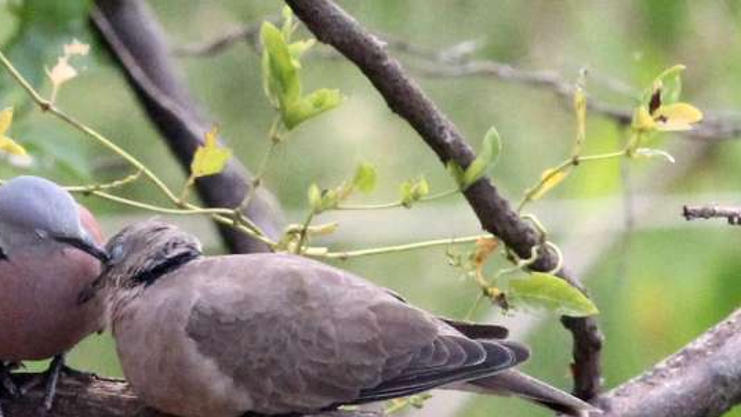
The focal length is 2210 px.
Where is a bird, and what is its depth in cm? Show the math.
Position in the image: (286, 336)
Edge pixels: (100, 303), (588, 406)
Apparent size = √((588 − 100)² + (406 − 303)²) = 499 px
Real size ≈ 20.0 cm
Depth = focal length × real size / apparent size = 2210 × 20.0 / 499 = 88.6 cm
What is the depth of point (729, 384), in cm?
99.1
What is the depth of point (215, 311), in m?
0.88
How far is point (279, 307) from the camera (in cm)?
87.9
